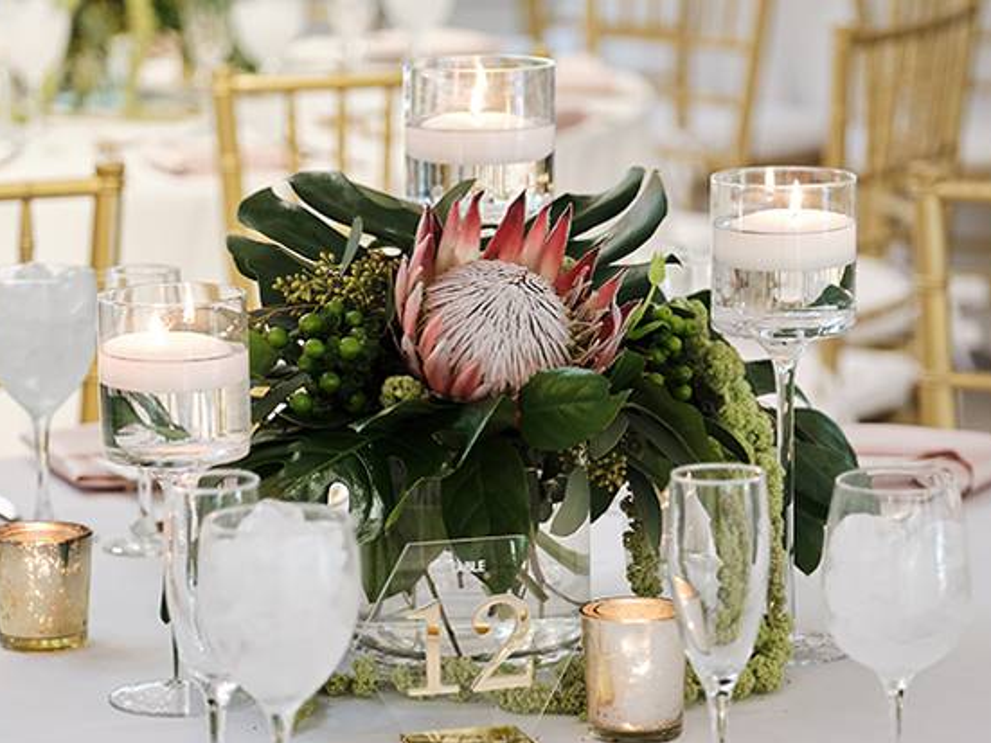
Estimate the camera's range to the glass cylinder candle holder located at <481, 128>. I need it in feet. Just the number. 7.0
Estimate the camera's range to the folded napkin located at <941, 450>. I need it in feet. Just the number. 7.6
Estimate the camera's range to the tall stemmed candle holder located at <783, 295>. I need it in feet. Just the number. 6.3
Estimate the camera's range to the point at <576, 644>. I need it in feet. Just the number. 6.1
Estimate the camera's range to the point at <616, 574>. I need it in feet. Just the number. 6.3
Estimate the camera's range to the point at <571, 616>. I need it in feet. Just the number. 6.1
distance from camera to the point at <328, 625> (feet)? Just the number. 5.1
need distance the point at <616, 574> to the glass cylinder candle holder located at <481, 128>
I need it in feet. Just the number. 1.2
